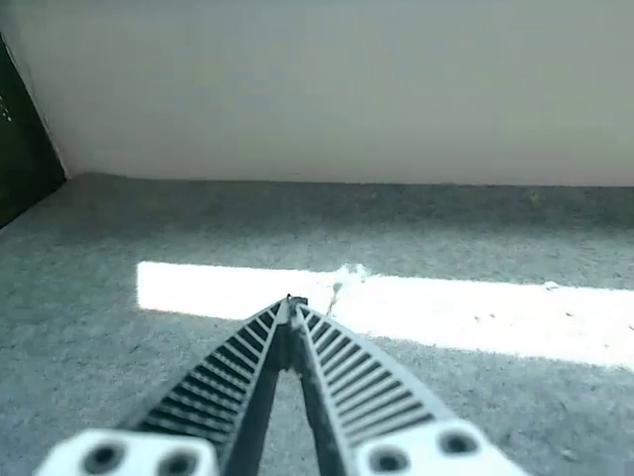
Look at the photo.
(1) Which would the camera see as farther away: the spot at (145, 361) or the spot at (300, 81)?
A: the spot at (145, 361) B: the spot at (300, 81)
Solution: B
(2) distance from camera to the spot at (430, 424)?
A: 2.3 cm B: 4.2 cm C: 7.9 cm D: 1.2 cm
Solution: C
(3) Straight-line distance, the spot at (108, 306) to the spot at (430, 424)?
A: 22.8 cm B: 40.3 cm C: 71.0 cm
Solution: B
